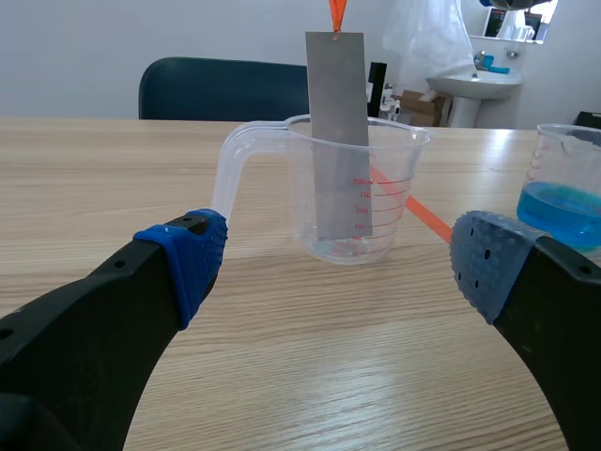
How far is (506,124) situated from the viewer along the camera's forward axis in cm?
240.8

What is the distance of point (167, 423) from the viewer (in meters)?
0.145

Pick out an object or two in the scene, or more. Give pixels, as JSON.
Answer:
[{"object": "blue beaker", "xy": [568, 197]}]

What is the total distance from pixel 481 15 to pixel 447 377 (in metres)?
2.696

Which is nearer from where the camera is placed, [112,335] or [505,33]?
[112,335]

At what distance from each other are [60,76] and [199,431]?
1.332 meters

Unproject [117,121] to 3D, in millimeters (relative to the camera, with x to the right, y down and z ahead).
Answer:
(-272, -162, 537)

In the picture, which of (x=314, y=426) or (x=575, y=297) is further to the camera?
(x=314, y=426)

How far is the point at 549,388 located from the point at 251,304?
153mm

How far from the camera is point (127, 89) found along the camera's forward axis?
1.224 meters

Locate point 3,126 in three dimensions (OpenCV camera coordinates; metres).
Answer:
(-0.383, -0.135, 0.466)

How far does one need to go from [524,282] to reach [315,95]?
0.212 metres

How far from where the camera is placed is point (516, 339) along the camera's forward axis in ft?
0.319

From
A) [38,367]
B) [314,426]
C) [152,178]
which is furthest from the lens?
[152,178]

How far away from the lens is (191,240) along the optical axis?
104mm

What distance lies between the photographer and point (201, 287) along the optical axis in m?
0.113

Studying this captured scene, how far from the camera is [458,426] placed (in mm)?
156

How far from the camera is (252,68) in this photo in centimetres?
73.2
